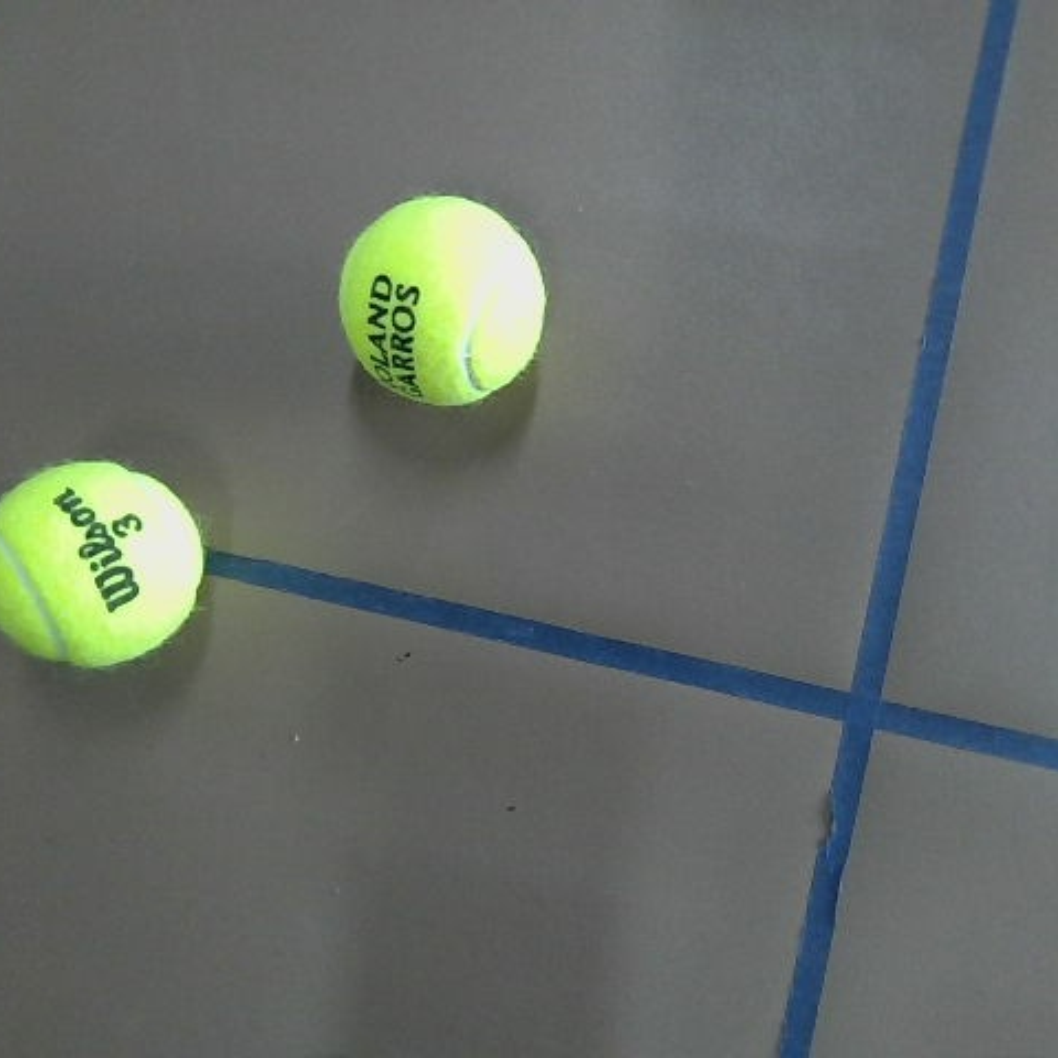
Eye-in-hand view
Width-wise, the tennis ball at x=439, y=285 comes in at six centimetres.
